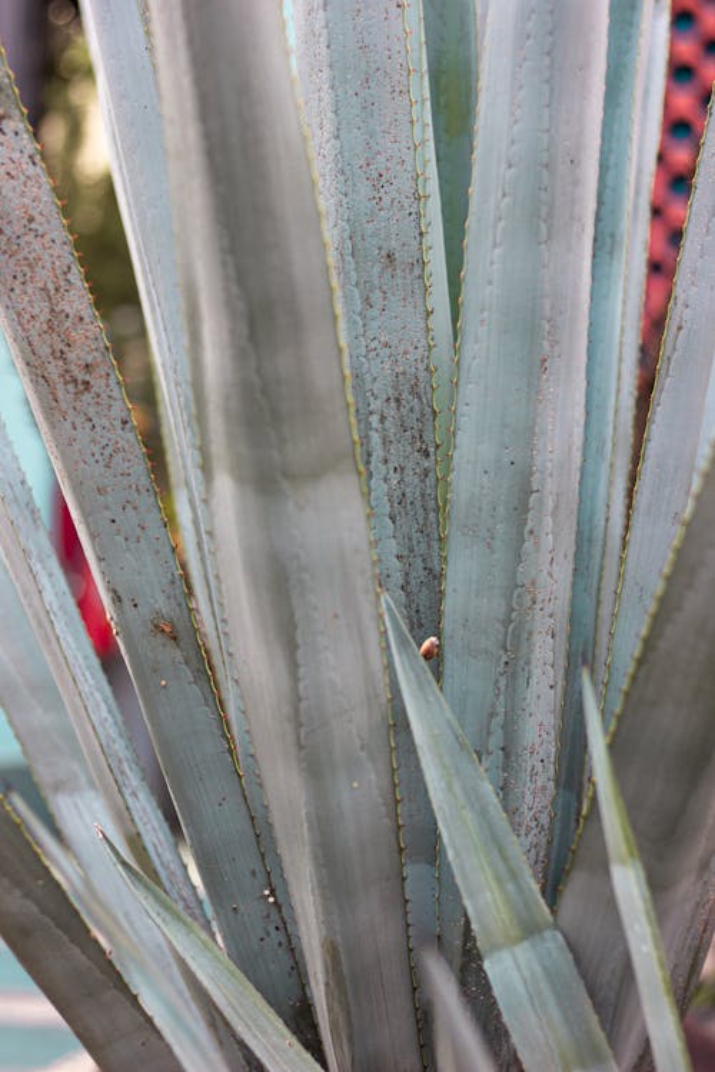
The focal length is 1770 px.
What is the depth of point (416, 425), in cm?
109.9
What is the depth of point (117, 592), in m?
1.08
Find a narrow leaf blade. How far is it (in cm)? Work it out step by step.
Location: (519, 400)
Edge pixels: (455, 965), (541, 7)
Apparent span = √((541 − 455)² + (965 − 7)²) = 962 px
Physical span ≈ 58.0 cm
Depth = focal length × physical span / apparent span = 1770 × 58.0 / 962 = 106.7 cm
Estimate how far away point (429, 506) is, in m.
1.10
